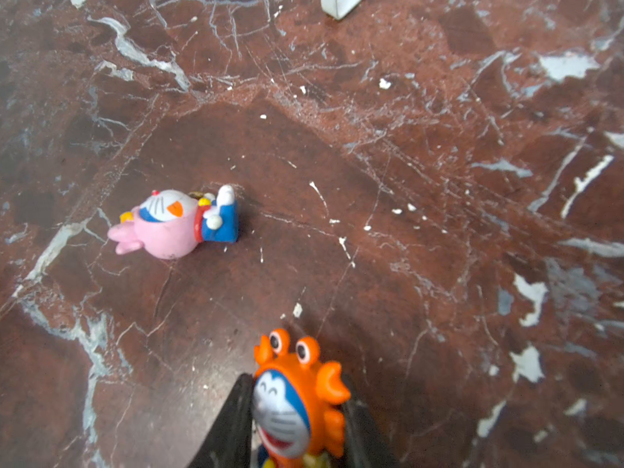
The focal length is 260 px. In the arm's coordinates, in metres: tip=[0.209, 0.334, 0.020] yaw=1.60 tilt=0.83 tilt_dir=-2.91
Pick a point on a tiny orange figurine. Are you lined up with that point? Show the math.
Tiny orange figurine: pixel (296, 405)
Going straight down, the gripper lands at: (287, 386)
Gap right in the picture ≈ 0.007 m
Gap up in the picture ≈ -0.001 m
Picture right, in the arm's axes = (cos(yaw), sin(yaw)) = (cos(1.60), sin(1.60)) = (-0.029, 1.000)
Picture up, in the arm's axes = (-sin(yaw), cos(yaw)) = (-1.000, -0.029)
Move = gap right · picture right + gap up · picture up = 0.007 · (-0.029, 1.000) + (-0.001) · (-1.000, -0.029) = (0.001, 0.007) m
Goal = tip + move = (0.209, 0.334) + (0.001, 0.007) = (0.210, 0.341) m
Distance to move = √(0.001² + 0.007²) = 0.007 m
Lined up (within 0.02 m)? 0.007 < 0.02, so yes
